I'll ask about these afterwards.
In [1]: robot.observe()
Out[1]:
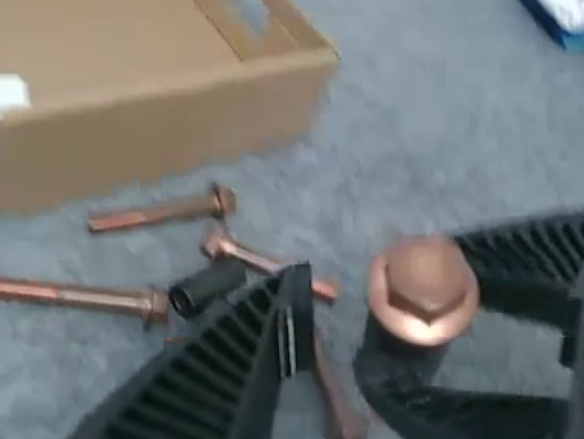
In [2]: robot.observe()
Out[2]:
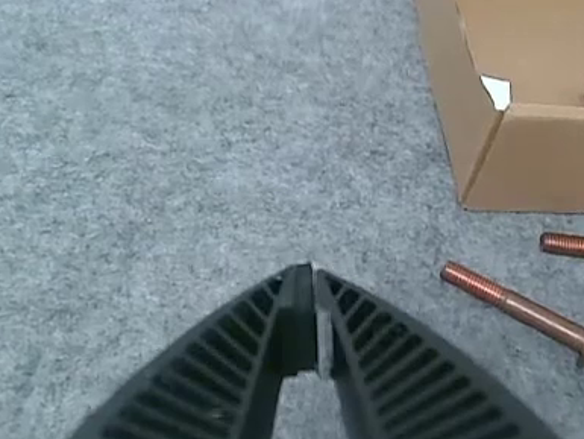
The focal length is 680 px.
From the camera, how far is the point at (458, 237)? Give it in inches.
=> Around 12.1 inches.
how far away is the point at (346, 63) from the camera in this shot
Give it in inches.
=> 14.5 inches or so.
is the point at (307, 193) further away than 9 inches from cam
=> Yes
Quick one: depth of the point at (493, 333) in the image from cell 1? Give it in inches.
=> I'd estimate 15.2 inches.
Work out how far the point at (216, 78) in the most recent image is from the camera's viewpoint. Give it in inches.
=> Roughly 13.8 inches.
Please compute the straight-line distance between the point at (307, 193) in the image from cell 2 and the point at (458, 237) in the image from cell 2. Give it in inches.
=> approx 2.8 inches
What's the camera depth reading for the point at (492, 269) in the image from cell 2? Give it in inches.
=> The camera is 11.8 inches from the point at (492, 269) in the image from cell 2.
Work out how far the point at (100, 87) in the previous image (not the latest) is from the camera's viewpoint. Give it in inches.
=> Approximately 16.1 inches.
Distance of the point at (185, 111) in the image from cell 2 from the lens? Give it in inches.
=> I'd say 13.2 inches.
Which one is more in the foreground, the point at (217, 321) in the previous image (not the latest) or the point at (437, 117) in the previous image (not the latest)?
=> The point at (217, 321) in the previous image (not the latest) is the nearer one.
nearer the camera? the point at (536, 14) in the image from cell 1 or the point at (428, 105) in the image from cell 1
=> The point at (428, 105) in the image from cell 1 is closer.
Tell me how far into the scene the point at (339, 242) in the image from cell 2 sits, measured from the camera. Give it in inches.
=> Close to 11.8 inches.
